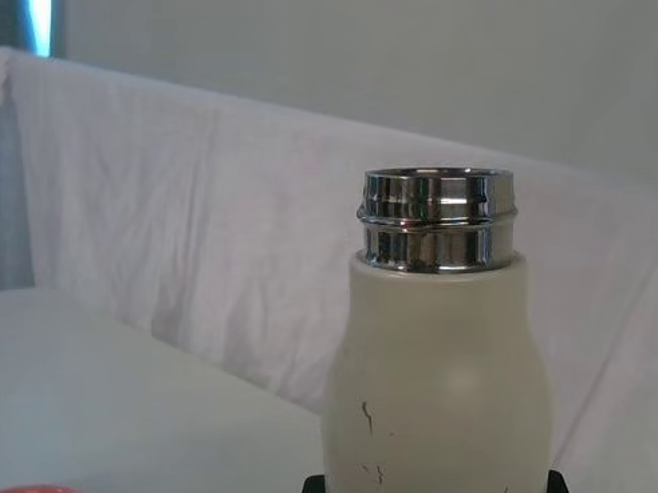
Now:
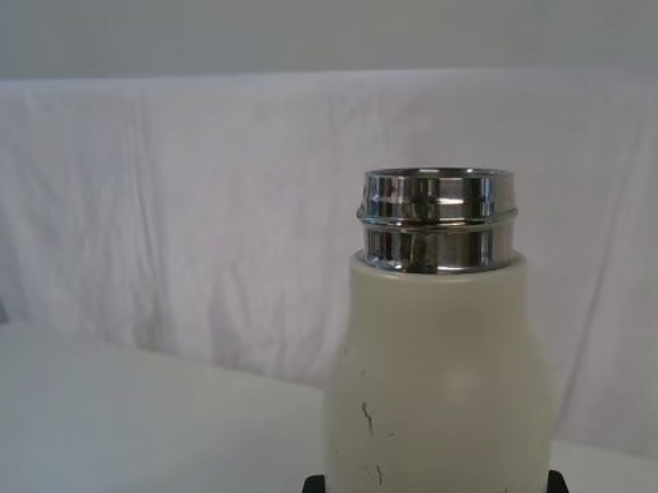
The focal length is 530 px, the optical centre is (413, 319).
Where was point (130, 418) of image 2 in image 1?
[141, 407]
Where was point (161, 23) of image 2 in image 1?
[242, 41]
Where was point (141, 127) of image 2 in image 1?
[208, 138]
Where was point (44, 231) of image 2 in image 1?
[93, 209]
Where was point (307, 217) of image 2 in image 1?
[343, 254]
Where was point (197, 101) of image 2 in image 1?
[266, 127]
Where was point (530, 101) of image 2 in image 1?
[569, 199]
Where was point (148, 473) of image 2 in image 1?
[150, 465]
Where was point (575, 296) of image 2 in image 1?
[575, 382]
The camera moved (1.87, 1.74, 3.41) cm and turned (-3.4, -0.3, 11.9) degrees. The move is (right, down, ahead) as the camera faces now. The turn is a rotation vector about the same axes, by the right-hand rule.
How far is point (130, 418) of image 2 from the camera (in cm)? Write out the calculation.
In image 1: (141, 407)
Lens distortion: small
With the camera's turn undone = (141, 407) rotated by (3.4, 0.3, -11.9) degrees = (168, 428)
Shift in x = 168 − 130 = 38 px
Pixels from centre = 168 − 413 = -245 px
Depth = (focal length × move right − pixels from centre × move ahead) / shift = (530 × 1.87 − (-245) × 3.41) / 38 = (991.1 − (-835.45)) / 38 = 1826.55 / 38 = 48.1 cm
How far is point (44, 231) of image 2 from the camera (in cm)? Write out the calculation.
In image 1: (93, 209)
Lens distortion: small
With the camera's turn undone = (93, 209) rotated by (3.4, 0.3, -11.9) degrees = (74, 245)
Shift in x = 74 − 44 = 30 px
Pixels from centre = 74 − 413 = -339 px
Depth = (focal length × move right − pixels from centre × move ahead) / shift = (530 × 1.87 − (-339) × 3.41) / 30 = (991.1 − (-1155.99)) / 30 = 2147.09 / 30 = 71.6 cm
